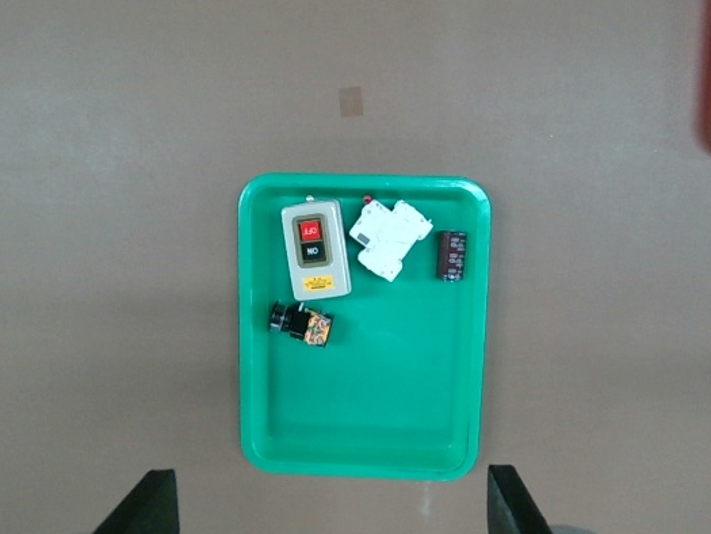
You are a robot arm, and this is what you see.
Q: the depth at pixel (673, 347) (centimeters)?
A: 56.8 centimeters from the camera.
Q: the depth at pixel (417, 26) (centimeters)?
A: 55.3 centimeters from the camera.
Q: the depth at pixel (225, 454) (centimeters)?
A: 62.2 centimeters from the camera.
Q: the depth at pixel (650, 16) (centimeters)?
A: 53.4 centimeters from the camera.
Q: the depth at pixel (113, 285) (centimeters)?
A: 60.9 centimeters from the camera.
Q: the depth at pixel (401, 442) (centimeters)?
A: 60.1 centimeters from the camera.
